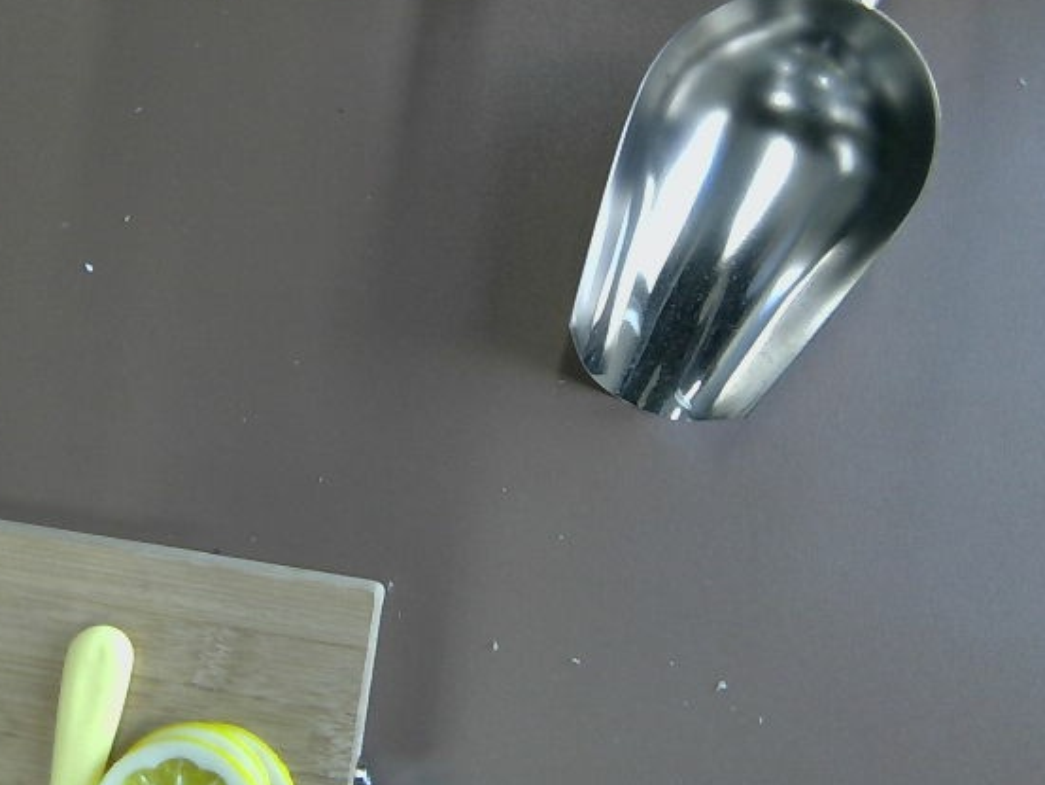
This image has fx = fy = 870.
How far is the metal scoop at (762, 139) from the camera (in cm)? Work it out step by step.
Physical span ≈ 9.7 cm
Endpoints: (657, 60), (891, 236)
Span in pixels = √((891 - 657)² + (236 - 60)²) = 293 px
Depth = focal length · physical span / span in pixels = 870 · 9.7 / 293 = 28.8 cm
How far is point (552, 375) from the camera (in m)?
0.32
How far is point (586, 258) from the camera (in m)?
0.30
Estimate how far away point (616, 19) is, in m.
0.33
